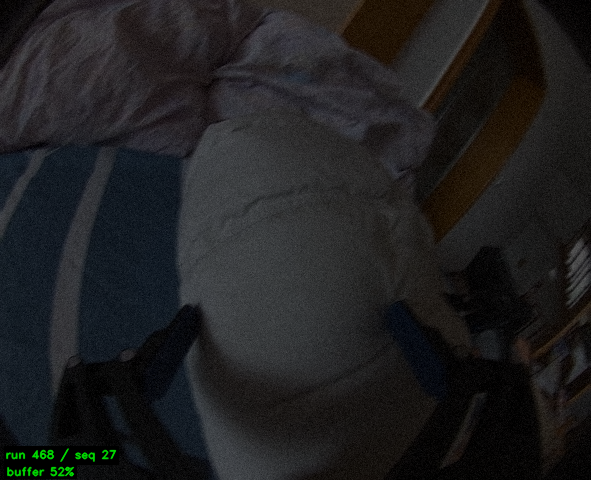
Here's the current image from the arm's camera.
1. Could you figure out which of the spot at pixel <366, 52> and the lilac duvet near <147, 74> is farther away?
the spot at pixel <366, 52>
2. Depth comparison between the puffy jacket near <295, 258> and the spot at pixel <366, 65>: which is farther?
the spot at pixel <366, 65>
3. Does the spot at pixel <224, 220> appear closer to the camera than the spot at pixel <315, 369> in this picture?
no
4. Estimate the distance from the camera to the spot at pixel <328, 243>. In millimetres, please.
around 112 mm
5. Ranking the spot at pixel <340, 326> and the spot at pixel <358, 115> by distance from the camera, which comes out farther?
the spot at pixel <358, 115>
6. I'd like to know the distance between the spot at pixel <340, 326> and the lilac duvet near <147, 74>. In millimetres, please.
around 349 mm
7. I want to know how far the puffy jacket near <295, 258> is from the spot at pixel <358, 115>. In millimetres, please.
around 361 mm
